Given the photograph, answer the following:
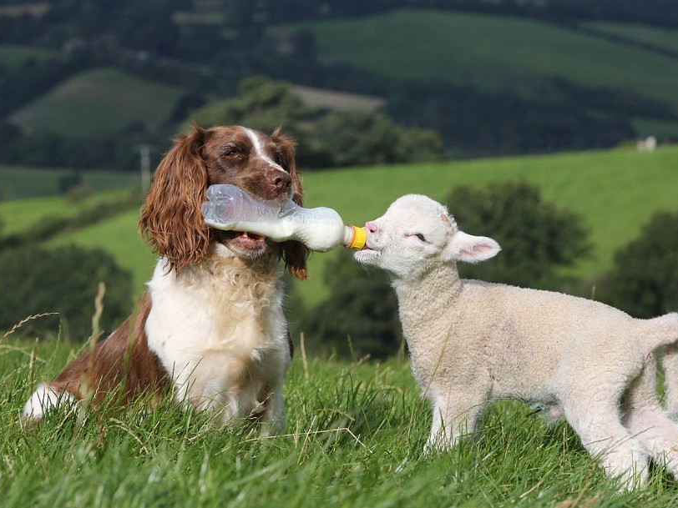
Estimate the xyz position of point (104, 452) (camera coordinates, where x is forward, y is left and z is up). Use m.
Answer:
(3.53, 0.90, -0.77)

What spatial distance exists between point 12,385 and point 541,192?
249ft

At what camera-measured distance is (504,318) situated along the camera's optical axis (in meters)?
4.50

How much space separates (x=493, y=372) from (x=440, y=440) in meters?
0.46

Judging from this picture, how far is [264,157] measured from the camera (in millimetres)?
5294

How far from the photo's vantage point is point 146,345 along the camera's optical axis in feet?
16.3

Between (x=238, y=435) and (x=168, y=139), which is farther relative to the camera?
(x=168, y=139)

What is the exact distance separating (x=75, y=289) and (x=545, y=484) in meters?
58.3

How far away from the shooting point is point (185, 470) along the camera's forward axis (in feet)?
11.2

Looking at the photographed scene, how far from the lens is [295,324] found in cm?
552

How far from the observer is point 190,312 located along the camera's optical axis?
498cm

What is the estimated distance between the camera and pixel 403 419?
16.1 ft

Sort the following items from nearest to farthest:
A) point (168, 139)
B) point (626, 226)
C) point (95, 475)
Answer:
point (95, 475) < point (168, 139) < point (626, 226)

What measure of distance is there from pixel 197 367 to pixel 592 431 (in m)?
2.06

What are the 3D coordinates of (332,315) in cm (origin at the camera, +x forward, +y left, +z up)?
(5773, 39, -391)

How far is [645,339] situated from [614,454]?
1.89 ft

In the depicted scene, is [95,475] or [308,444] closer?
[95,475]

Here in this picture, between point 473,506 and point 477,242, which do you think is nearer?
point 473,506

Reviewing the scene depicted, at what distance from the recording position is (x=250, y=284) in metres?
5.11

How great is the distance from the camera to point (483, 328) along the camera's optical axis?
453cm

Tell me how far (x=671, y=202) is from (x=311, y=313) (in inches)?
1302

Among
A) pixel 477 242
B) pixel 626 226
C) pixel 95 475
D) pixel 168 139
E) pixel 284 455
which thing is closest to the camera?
pixel 95 475

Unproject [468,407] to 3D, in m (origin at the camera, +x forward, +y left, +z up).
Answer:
(4.51, -0.64, -0.76)
